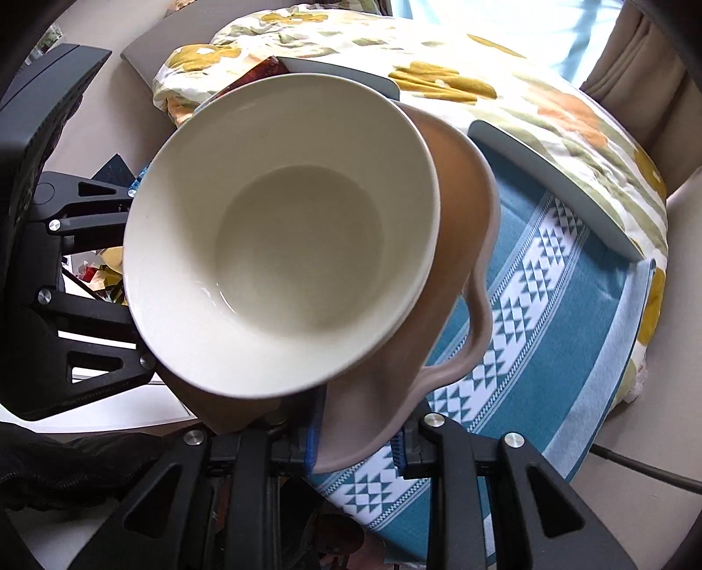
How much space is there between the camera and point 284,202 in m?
0.117

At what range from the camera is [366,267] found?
4.38 inches

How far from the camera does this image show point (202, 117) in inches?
3.13

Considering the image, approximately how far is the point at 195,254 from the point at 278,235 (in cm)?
4.2

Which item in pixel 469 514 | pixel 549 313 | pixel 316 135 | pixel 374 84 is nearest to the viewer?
pixel 469 514

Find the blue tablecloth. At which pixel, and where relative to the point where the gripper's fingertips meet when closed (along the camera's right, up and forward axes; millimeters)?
(570, 325), offset (217, 10, 74)

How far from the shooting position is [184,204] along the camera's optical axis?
0.100m

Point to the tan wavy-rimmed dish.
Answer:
(460,281)

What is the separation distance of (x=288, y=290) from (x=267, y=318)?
16 mm

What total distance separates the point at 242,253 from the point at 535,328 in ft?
0.807

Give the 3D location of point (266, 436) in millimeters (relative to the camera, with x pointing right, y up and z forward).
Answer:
(-26, -41, 70)

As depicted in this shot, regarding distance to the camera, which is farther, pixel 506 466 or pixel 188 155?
pixel 188 155

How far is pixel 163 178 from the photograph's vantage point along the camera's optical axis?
0.086 meters

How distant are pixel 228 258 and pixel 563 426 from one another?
0.309 metres

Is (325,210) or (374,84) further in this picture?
(374,84)

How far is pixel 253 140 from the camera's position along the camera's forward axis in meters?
0.098

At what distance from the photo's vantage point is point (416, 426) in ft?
0.258

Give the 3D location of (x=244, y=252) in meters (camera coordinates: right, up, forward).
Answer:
(-0.051, 0.022, 0.119)

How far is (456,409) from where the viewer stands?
0.202 meters
